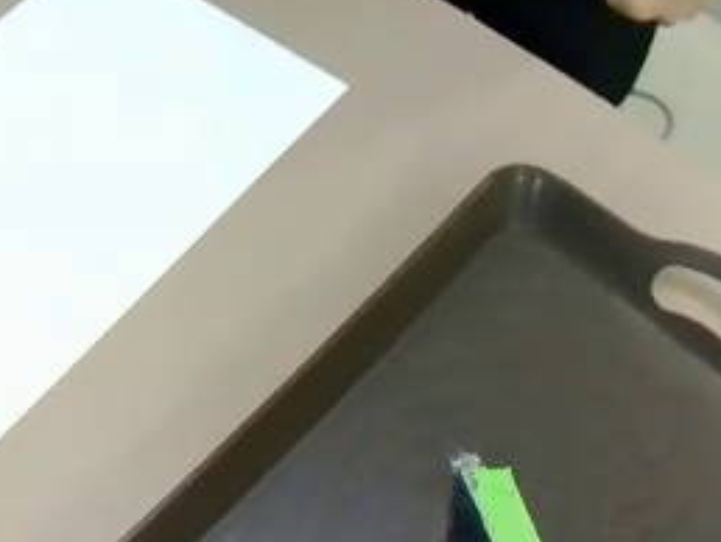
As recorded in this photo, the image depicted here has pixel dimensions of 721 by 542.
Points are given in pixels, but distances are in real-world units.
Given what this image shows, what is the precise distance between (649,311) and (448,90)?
17.9cm

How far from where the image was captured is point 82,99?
0.58 meters

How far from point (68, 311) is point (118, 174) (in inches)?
3.53

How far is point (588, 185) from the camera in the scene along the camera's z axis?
568mm

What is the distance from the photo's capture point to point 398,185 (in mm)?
563

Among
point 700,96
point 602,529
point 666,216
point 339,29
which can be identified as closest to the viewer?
point 602,529

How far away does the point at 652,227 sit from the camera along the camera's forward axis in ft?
1.83

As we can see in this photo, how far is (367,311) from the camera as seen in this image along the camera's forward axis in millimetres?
493

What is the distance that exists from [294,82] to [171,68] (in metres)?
0.08

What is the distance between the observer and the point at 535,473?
0.48 m

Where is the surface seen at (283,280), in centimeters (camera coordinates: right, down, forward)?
(-4.0, 0.5, 53.2)

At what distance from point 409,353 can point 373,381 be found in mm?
24

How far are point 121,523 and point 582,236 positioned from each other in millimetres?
278

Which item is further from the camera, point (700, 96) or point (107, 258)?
point (700, 96)

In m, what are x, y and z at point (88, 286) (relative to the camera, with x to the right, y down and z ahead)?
(-0.144, 0.009, 0.525)

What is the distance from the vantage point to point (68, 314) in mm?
516

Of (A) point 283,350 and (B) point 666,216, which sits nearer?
(A) point 283,350

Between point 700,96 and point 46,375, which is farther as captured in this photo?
point 700,96

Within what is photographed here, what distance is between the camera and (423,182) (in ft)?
1.85

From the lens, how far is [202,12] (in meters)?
0.62

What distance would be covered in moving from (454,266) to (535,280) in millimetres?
45

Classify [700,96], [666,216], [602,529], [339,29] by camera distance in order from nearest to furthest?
1. [602,529]
2. [666,216]
3. [339,29]
4. [700,96]

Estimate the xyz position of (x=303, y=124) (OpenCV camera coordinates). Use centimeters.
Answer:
(-3.2, -8.5, 58.3)
